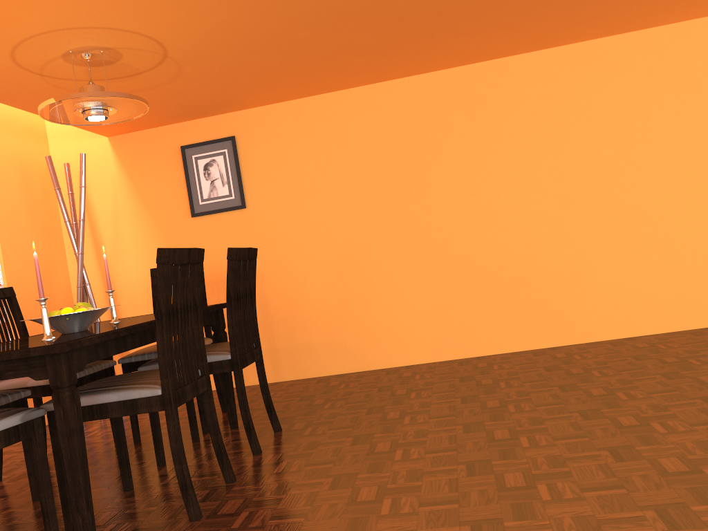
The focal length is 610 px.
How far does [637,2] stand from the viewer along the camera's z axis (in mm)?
3004

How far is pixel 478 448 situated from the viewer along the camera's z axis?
2.02 meters

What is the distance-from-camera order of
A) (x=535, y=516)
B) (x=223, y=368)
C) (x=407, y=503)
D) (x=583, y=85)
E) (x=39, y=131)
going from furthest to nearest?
(x=39, y=131)
(x=583, y=85)
(x=223, y=368)
(x=407, y=503)
(x=535, y=516)

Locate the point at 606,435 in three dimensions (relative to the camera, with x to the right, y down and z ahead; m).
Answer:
(0.80, 0.54, 1.96)

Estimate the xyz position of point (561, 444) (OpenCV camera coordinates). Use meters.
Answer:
(0.66, 0.57, 1.94)

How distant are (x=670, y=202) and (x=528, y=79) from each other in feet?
3.49

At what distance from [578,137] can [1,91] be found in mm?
3015

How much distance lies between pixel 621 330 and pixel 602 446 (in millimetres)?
1839

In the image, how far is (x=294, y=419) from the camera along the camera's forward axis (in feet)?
9.23

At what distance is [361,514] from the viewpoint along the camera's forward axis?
1646mm

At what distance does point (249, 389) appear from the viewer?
3735 mm

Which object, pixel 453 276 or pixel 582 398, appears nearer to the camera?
pixel 582 398

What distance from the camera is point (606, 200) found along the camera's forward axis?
138 inches

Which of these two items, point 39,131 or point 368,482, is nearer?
point 368,482

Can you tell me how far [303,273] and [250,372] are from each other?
72cm

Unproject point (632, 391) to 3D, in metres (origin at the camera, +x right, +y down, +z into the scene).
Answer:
(1.09, 0.50, 2.41)

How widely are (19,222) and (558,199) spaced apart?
10.4ft

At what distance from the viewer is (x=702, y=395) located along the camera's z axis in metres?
2.22

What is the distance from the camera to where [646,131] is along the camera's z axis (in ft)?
11.4

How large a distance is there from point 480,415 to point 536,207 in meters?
1.59

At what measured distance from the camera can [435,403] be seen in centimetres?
270

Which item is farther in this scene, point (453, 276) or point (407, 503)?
point (453, 276)

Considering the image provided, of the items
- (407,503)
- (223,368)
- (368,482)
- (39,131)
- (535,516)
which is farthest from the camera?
(39,131)
